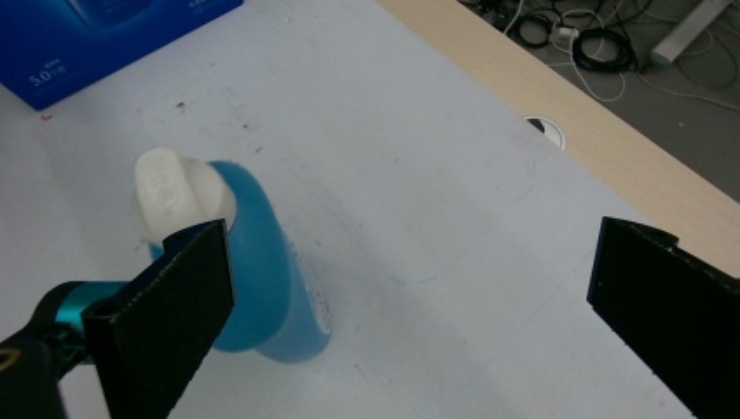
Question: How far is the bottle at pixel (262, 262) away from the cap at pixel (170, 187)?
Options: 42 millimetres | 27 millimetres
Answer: 42 millimetres

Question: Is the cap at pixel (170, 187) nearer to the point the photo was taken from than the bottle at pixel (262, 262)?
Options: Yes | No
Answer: Yes

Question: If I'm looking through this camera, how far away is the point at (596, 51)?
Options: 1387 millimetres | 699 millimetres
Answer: 1387 millimetres

